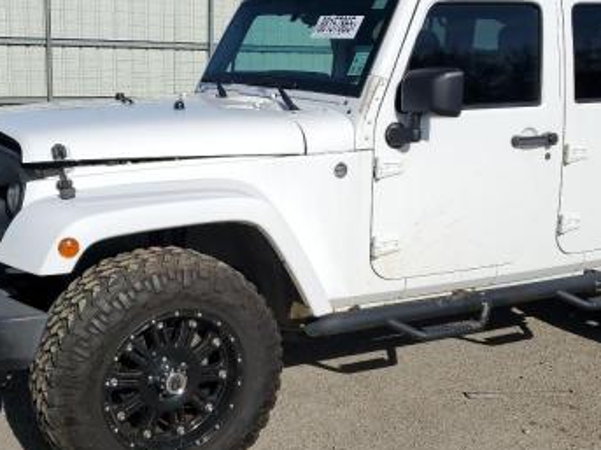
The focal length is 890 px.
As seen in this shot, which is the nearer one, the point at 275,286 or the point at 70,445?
the point at 70,445

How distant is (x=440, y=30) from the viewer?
12.9ft

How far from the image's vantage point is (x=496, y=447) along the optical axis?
12.9 feet

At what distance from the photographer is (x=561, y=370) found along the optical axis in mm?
4863

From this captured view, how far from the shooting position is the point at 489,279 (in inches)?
168

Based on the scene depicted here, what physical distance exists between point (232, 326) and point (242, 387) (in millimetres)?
266

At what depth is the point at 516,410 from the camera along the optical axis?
4.34m

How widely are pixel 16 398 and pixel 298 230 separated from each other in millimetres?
1681

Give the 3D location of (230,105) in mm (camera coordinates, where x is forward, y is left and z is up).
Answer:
(4182, 331, 563)

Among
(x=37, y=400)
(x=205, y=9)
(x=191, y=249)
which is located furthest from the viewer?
(x=205, y=9)

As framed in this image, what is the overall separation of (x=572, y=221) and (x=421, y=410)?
1.21 m

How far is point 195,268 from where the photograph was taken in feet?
10.8

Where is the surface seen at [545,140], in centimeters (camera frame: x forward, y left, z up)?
(422, -117, 40)

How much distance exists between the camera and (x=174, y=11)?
1861cm

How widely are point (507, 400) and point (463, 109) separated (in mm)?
1513

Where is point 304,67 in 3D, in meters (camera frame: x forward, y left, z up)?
(4.22, -0.02, 0.75)

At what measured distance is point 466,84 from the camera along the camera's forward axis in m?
4.03

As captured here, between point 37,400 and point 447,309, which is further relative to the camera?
point 447,309

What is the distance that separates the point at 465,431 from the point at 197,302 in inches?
60.7

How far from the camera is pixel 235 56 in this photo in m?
4.79

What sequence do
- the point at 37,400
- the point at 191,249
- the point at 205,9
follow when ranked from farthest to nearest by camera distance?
the point at 205,9 → the point at 191,249 → the point at 37,400

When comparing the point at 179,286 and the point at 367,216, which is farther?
the point at 367,216

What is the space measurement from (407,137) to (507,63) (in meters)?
0.74
